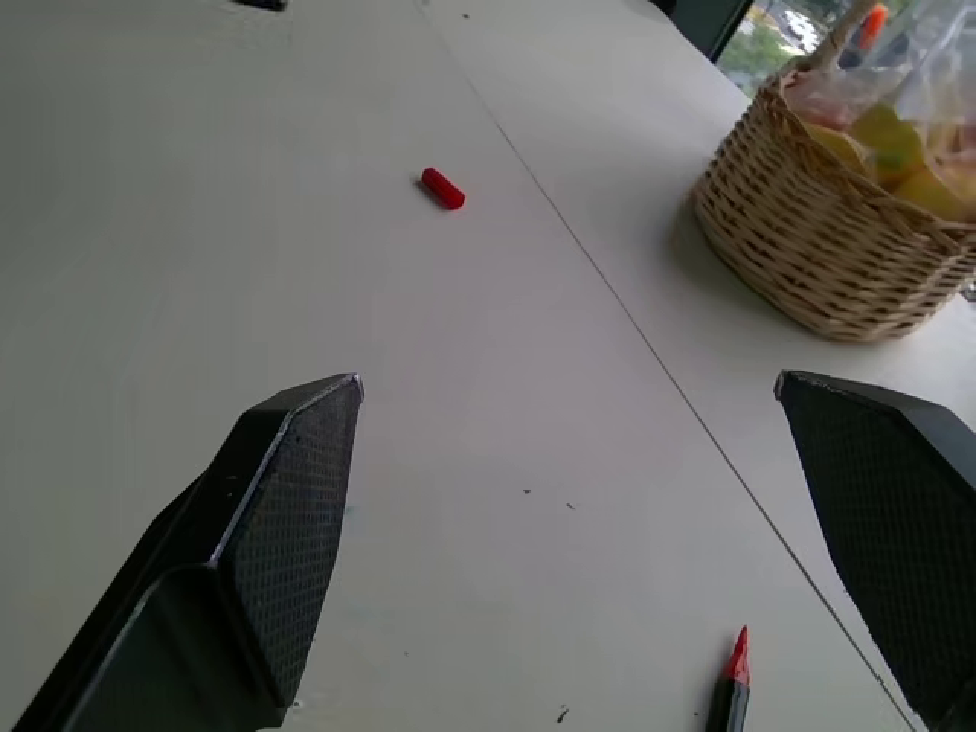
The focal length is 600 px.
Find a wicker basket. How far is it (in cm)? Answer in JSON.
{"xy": [856, 263], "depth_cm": 39.9}
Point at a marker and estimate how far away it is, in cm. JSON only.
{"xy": [734, 679], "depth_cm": 24.5}
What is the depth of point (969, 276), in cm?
41.3
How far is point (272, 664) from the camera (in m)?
0.067
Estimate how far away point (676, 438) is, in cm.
34.2
